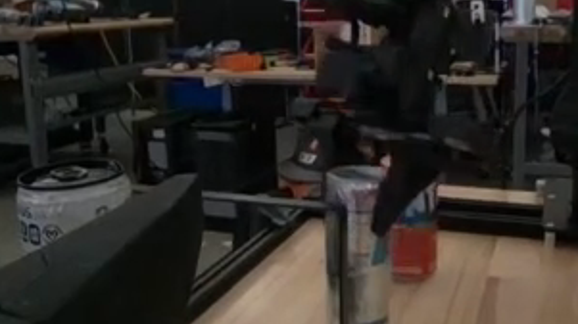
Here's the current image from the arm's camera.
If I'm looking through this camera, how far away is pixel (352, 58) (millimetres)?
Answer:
about 465 millimetres
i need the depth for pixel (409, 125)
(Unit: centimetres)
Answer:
about 47.6 centimetres
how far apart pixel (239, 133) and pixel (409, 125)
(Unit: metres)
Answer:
about 2.603 metres
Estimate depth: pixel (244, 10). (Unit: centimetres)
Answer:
about 444.6 centimetres
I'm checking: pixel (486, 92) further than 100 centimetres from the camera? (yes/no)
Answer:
yes
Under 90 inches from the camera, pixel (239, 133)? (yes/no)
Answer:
no
